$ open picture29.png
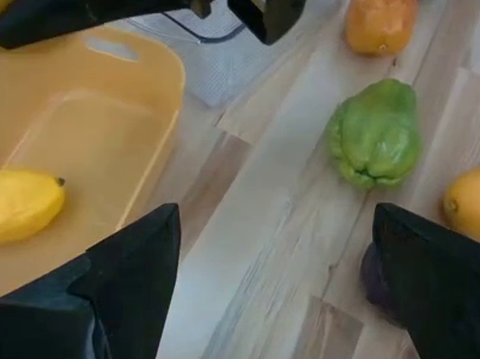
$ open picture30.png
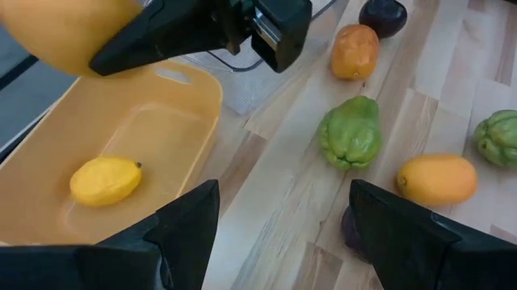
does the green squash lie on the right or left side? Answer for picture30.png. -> right
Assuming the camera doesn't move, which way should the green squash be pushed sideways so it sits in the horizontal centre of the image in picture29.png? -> left
